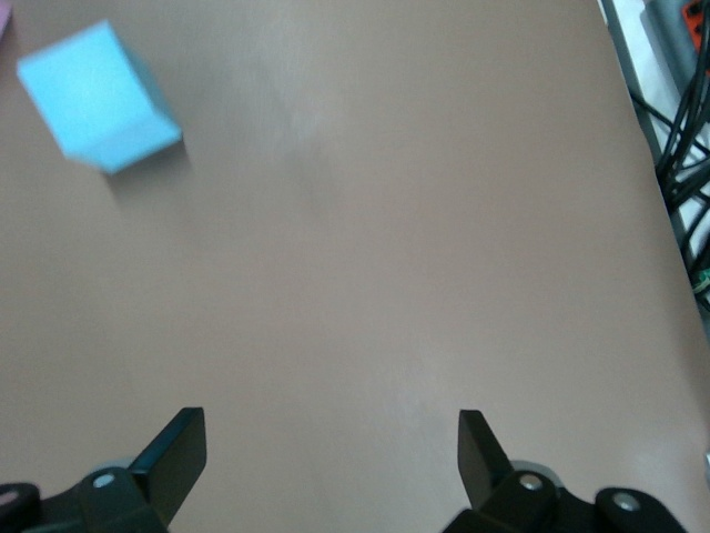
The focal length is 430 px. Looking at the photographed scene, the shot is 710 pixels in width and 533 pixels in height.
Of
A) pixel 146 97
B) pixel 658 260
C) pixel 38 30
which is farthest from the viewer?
pixel 658 260

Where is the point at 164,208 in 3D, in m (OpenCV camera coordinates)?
(-0.148, -0.048, 0.328)

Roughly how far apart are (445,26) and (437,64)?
0.031 metres

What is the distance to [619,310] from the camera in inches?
14.35

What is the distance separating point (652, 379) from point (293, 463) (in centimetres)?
31.7

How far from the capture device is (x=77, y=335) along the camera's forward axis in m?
0.329

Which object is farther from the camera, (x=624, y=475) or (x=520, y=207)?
(x=624, y=475)

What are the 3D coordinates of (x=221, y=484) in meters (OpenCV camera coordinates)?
(-0.112, 0.173, 0.347)

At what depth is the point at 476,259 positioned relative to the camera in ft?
1.151

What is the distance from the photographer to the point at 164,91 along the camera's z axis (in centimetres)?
32.2

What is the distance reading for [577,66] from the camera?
34.6 centimetres

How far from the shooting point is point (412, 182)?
13.46 inches

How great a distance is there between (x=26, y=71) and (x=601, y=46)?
1.353 feet

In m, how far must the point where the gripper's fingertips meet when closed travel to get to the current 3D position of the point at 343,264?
0.190

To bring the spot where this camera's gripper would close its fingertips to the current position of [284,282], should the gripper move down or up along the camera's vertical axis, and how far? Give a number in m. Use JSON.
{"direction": "up", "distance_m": 0.053}

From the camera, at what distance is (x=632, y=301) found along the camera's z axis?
1.197 feet

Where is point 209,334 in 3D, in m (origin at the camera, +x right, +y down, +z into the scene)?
(-0.117, 0.050, 0.337)

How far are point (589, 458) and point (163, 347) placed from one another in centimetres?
37.1

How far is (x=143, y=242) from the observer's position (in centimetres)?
32.8

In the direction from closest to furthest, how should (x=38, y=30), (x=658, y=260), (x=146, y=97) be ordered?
(x=146, y=97) < (x=38, y=30) < (x=658, y=260)

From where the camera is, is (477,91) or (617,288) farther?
(617,288)

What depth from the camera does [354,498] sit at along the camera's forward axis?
1.173 feet

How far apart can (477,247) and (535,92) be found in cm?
13.2

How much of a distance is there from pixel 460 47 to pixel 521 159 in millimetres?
101

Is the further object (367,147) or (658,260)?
(658,260)

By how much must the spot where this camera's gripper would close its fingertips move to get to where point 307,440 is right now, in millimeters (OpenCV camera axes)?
(-31, 76, 186)

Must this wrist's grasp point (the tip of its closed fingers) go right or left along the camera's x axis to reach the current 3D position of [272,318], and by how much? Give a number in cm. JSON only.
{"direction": "left", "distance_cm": 5.8}
